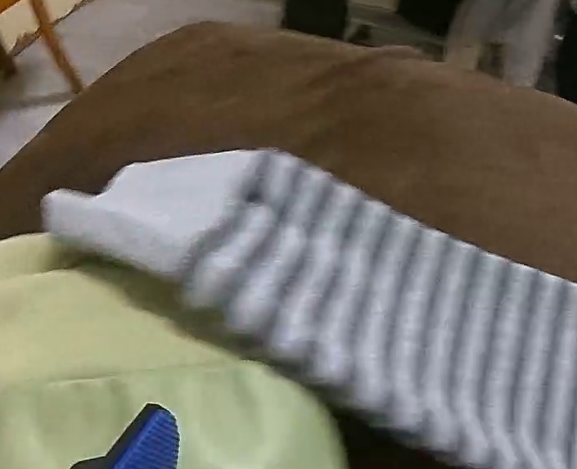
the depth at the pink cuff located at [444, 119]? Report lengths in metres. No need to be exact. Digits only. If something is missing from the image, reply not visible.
not visible
